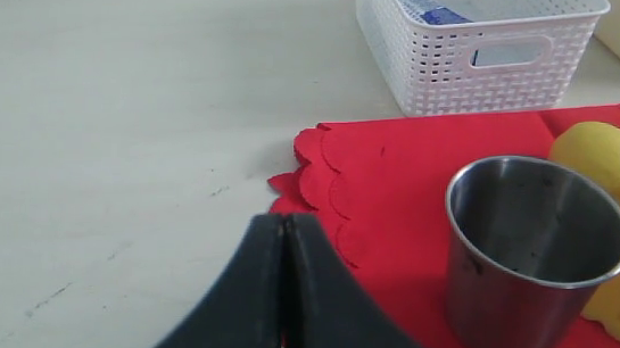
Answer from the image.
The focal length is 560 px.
> If you stood in front of the camera looking at it, would the lemon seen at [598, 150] be on your right?
no
> If the gripper must move away from the cheese, should it shift left or right in this view?
left
> Which way, left or right, should the lemon be pushed, as seen from the camera, to bring it to the middle of the picture?
left
